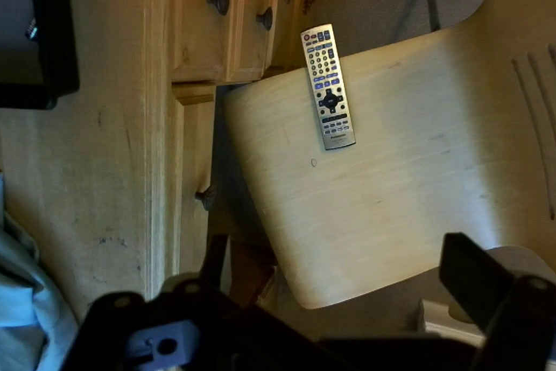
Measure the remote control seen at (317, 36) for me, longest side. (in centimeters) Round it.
Roughly 19 cm at its longest.

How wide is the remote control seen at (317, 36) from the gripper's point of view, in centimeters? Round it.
The remote control seen at (317, 36): about 5 cm.

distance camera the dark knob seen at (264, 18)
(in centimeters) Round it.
Depth: 58 cm.

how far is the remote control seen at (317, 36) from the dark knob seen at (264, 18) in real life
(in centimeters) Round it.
roughly 10 cm

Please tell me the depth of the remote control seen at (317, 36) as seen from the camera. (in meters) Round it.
I'd say 0.62 m.

